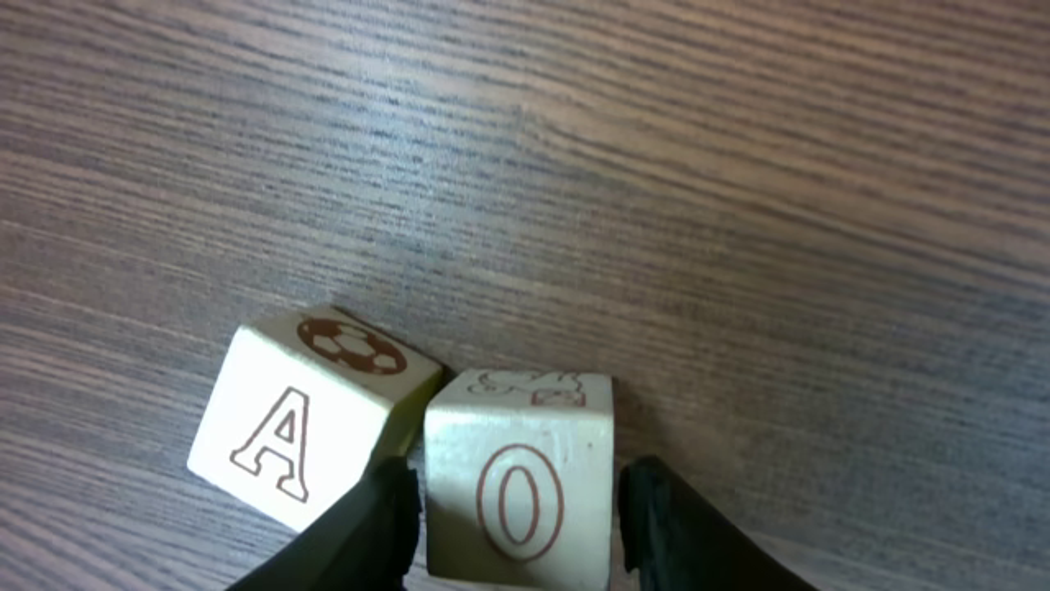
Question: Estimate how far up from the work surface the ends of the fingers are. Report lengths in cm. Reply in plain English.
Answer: The fingertips are 2.0 cm off the work surface.

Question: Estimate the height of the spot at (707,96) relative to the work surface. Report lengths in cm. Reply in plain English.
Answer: The spot at (707,96) is 0.0 cm above the work surface.

